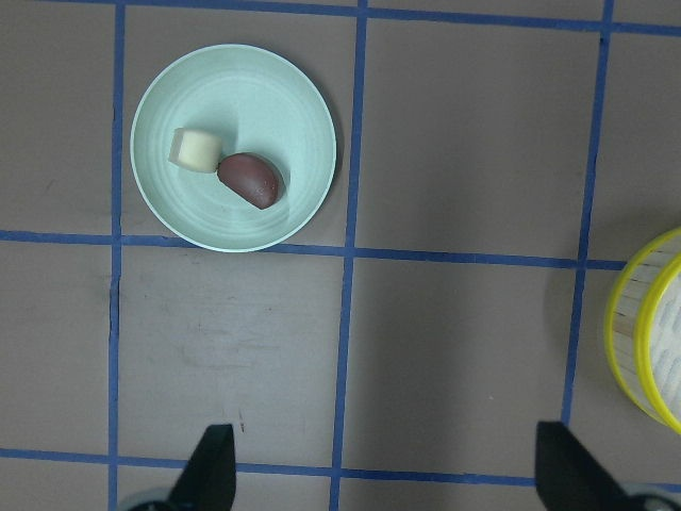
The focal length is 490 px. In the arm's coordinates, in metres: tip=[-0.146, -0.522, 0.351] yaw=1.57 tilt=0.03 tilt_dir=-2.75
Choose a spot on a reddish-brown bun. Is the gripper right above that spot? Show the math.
Reddish-brown bun: at (250, 178)
Spot straight below the gripper: (358, 284)
Offset right in the image ≈ -0.102 m
Offset up in the image ≈ 0.108 m
Image right, in the arm's axes = (cos(yaw), sin(yaw)) = (cos(1.57), sin(1.57)) = (0.001, 1.000)
Image up, in the arm's axes = (-sin(yaw), cos(yaw)) = (-1.000, 0.001)
Move = offset right · image right + offset up · image up = -0.102 · (0.001, 1.000) + 0.108 · (-1.000, 0.001) = (-0.108, -0.102) m
Target = tip + move = (-0.146, -0.522) + (-0.108, -0.102) = (-0.254, -0.624) m
Length of the move = √((-0.108)² + (-0.102)²) = 0.149 m
Lined up (within 0.02 m)? 0.149 ≥ 0.02, so no
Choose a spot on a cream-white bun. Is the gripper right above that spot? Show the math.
Cream-white bun: at (196, 148)
Spot straight below the gripper: (358, 284)
Offset right in the image ≈ -0.148 m
Offset up in the image ≈ 0.134 m
Image right, in the arm's axes = (cos(yaw), sin(yaw)) = (cos(1.57), sin(1.57)) = (0.001, 1.000)
Image up, in the arm's axes = (-sin(yaw), cos(yaw)) = (-1.000, 0.001)
Move = offset right · image right + offset up · image up = -0.148 · (0.001, 1.000) + 0.134 · (-1.000, 0.001) = (-0.134, -0.148) m
Target = tip + move = (-0.146, -0.522) + (-0.134, -0.148) = (-0.280, -0.670) m
Length of the move = √((-0.134)² + (-0.148)²) = 0.200 m
Lined up (within 0.02 m)? 0.200 ≥ 0.02, so no
